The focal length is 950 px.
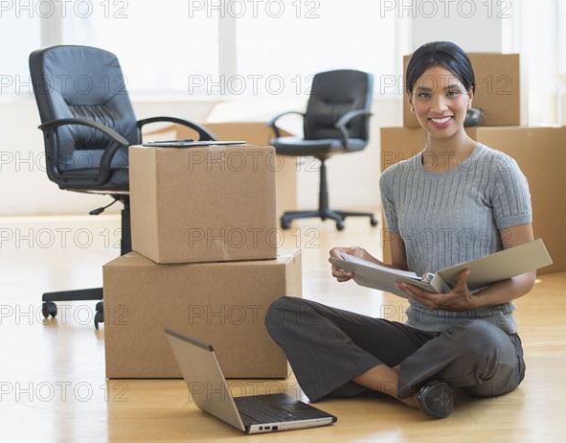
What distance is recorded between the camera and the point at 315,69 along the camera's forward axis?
6.82 m

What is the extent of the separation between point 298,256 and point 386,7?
454cm

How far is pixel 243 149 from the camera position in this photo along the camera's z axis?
7.99 ft

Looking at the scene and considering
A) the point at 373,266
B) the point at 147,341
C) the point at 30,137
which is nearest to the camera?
the point at 373,266

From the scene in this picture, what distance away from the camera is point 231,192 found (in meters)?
2.46

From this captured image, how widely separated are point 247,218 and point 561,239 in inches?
85.3

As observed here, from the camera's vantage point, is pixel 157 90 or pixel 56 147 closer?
pixel 56 147

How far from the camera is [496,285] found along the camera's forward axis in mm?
2096

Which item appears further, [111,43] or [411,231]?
[111,43]

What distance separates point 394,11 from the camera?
684 centimetres

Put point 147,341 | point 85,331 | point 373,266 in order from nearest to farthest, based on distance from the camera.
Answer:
point 373,266 → point 147,341 → point 85,331

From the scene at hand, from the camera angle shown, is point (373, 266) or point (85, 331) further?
point (85, 331)

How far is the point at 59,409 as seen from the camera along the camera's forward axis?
7.41 feet

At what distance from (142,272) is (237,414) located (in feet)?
2.03

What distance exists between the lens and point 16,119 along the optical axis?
21.3ft

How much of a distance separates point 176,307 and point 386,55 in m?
4.75

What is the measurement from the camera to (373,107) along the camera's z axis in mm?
6848

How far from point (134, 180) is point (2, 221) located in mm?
3953

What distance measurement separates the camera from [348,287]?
383 centimetres

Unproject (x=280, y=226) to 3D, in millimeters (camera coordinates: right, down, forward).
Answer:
(-18, 33, 5973)

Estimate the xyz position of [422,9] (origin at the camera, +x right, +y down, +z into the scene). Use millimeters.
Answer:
(931, -1412, 6328)

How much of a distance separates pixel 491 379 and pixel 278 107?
4370 mm

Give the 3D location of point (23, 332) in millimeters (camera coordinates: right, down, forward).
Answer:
(-851, 363, 3117)
